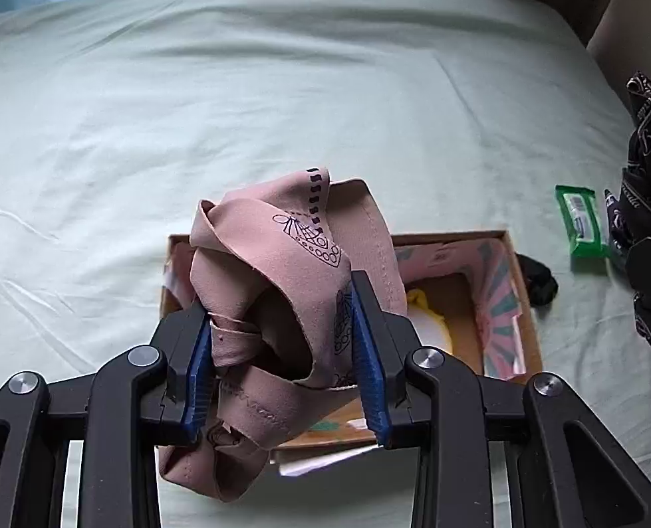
Q: Work out which of the spot at [451, 460] and the spot at [321, 0] is closer to the camera. Answer in a sentence.
A: That would be the spot at [451, 460].
Q: Work out which of the spot at [58, 122] and the spot at [169, 260] is closer to the camera. Answer in a sentence.
A: That would be the spot at [169, 260].
Q: what depth is the spot at [8, 109] at
A rough figure will do. Answer in a sentence.
A: I'd estimate 45 cm.
Q: Say whether the spot at [554, 331] is located less than 60 cm from the camera that shot this. Reply YES or NO.
A: YES
Q: Quick one: depth of the spot at [573, 255]? A rough figure will do. Answer in a sentence.
A: I'd estimate 48 cm.
Q: What's the straight distance from the spot at [8, 109] over to the spot at [169, 260]? A rough figure will do. Tell me briefly.
A: About 43 cm, straight-line.
